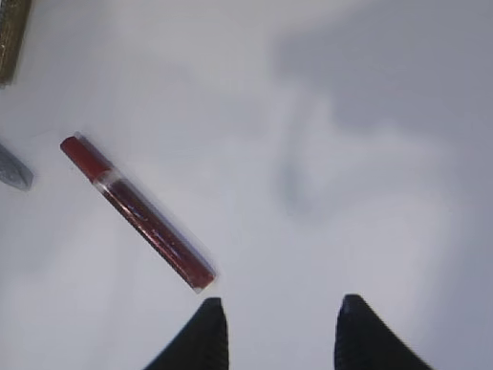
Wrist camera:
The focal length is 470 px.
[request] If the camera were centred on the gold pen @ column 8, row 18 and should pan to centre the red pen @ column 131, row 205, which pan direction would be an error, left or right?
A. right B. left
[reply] B
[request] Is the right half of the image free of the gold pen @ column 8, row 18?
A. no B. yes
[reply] B
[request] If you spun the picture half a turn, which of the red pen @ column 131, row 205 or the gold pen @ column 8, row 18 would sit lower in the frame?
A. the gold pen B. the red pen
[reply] A
